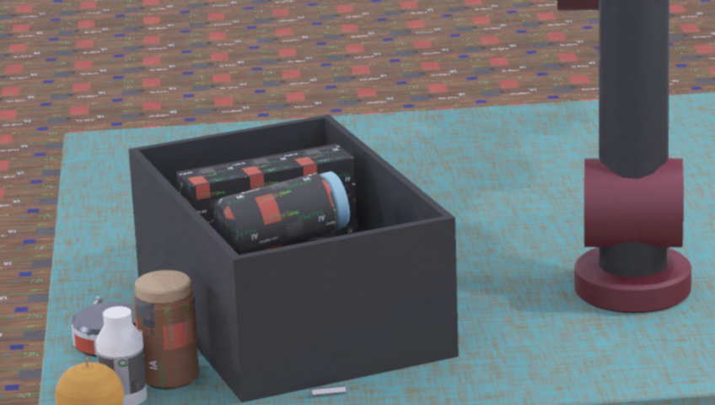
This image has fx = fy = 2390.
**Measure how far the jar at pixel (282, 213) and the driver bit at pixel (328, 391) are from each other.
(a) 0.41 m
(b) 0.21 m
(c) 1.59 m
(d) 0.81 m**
(b)

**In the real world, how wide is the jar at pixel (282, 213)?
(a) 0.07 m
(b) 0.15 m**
(a)

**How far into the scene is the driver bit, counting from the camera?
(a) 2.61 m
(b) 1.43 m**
(a)

